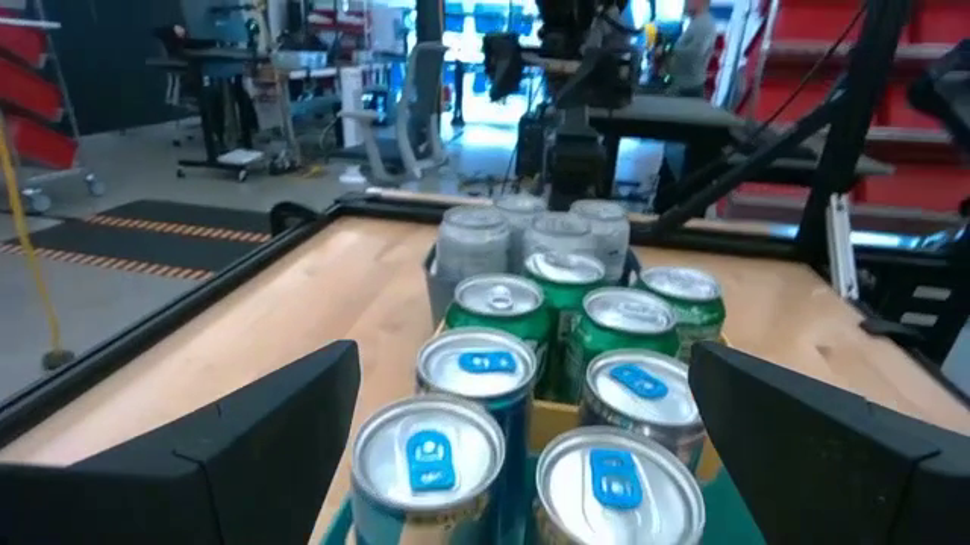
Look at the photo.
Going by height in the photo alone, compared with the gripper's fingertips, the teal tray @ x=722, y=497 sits lower.
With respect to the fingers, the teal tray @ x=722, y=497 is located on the right.
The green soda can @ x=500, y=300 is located 8 inches from the end effector's fingertips.
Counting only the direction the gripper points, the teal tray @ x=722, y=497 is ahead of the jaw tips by 4 inches.
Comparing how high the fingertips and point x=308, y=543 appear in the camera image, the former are higher.
